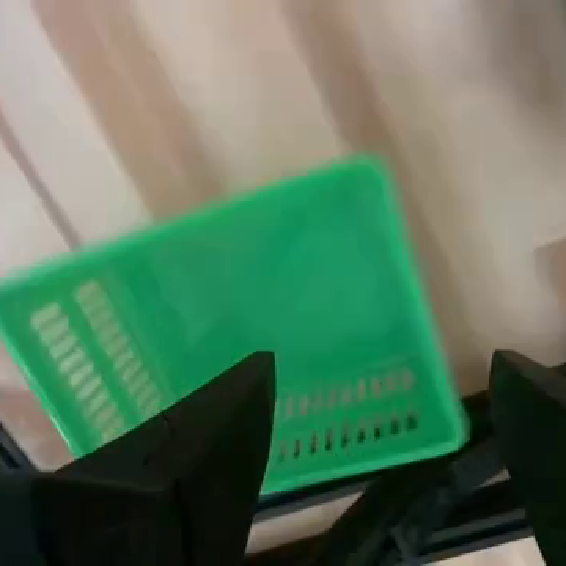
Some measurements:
What is the distance between the camera and the green basket seen at <241, 294>?
Options: 130mm | 37mm | 69mm | 244mm
244mm
Lateral offset direction of the green basket seen at <241, 294> relative to the TCP: left or right?
Options: left | right
left
